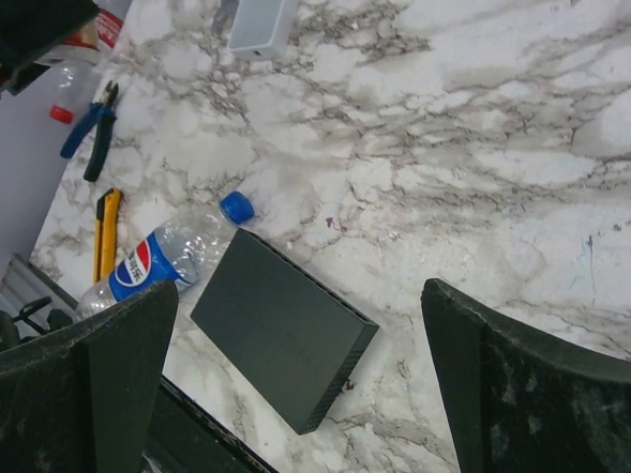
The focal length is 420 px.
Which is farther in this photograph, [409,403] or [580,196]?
[409,403]

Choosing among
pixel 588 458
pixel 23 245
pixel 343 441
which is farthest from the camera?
pixel 23 245

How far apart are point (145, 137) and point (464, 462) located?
557 mm

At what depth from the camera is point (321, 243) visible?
1.208 ft

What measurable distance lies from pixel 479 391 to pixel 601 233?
0.712 feet

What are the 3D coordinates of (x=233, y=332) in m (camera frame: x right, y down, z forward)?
(-0.073, 0.084, 0.369)

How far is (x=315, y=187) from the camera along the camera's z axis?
1.266 ft

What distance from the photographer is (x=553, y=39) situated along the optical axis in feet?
0.985

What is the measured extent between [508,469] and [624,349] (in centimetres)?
21.1

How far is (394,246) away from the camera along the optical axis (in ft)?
1.086

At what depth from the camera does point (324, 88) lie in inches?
16.01

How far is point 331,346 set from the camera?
12.42 inches

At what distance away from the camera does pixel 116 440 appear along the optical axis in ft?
0.341

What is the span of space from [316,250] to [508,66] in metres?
0.209

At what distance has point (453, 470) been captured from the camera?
274mm

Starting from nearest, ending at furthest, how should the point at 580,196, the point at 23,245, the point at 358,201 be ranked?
1. the point at 580,196
2. the point at 358,201
3. the point at 23,245

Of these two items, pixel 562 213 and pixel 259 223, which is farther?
pixel 259 223

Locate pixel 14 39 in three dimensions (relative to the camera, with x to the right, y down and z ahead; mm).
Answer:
(-208, -137, 285)

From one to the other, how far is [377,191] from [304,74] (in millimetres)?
160

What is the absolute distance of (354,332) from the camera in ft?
1.011

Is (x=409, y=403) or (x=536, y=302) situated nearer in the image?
(x=536, y=302)

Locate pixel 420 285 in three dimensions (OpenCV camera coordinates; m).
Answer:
(0.078, 0.036, 0.313)

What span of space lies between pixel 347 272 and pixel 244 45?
0.914 feet
